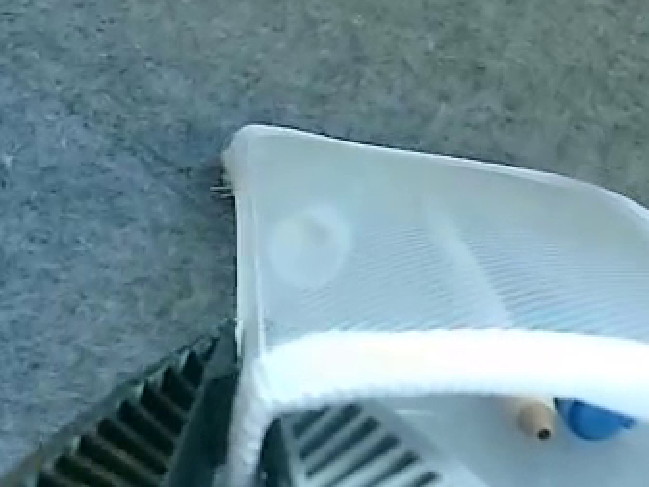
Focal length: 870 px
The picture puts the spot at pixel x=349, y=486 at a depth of 102 mm.
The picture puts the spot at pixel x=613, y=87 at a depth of 345 mm.
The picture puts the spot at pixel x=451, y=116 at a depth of 323 mm.
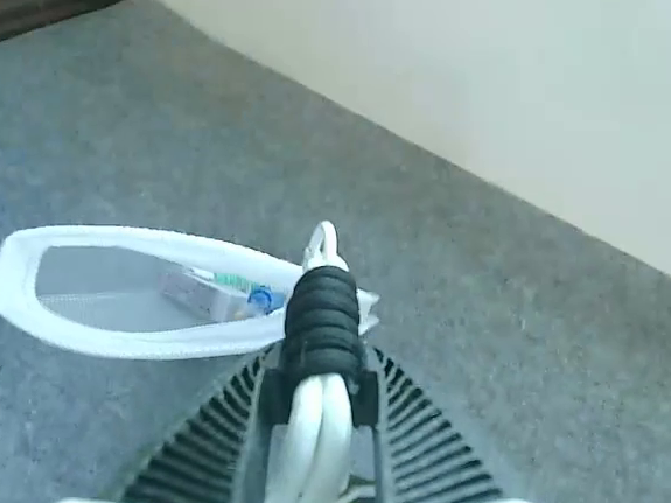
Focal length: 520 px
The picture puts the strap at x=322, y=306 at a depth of 122 mm.
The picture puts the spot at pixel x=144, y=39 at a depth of 603 mm.
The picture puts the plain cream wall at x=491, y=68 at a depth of 418 mm.
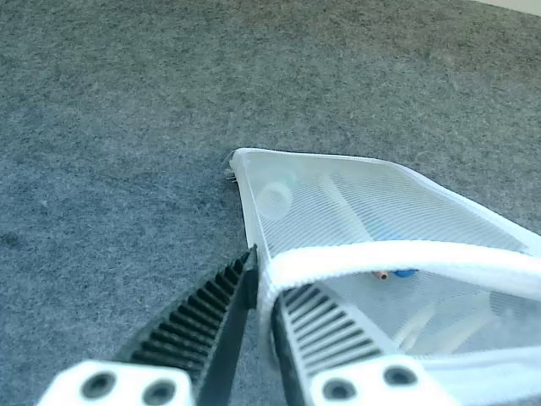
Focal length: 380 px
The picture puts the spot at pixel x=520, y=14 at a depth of 401 mm.
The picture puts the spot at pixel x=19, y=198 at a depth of 275 mm.
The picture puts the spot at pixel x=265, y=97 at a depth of 330 mm.
